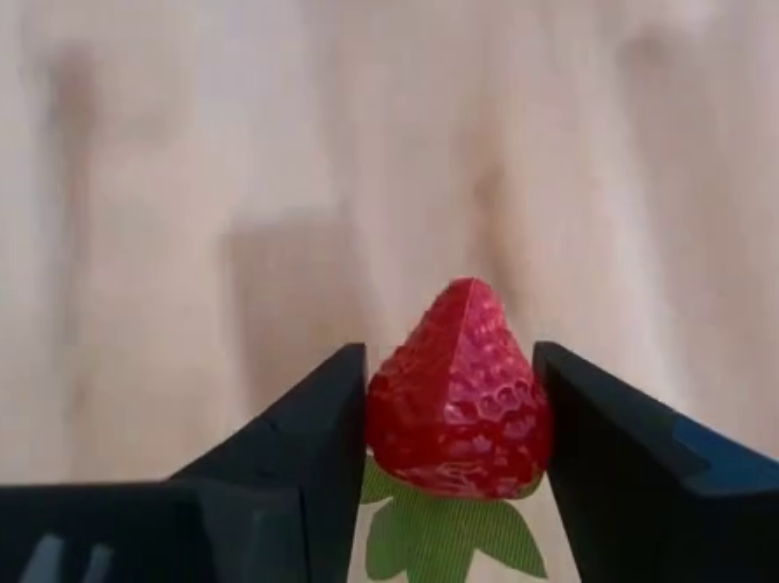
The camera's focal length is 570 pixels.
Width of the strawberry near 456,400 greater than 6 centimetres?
No.
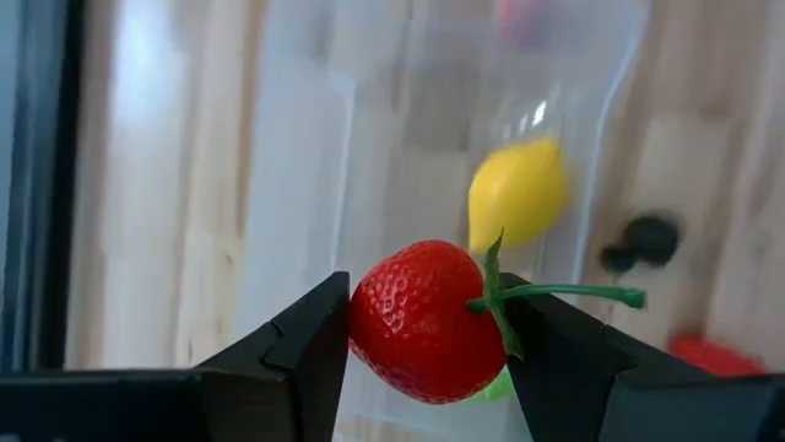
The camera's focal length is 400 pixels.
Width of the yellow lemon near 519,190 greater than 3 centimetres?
Yes.
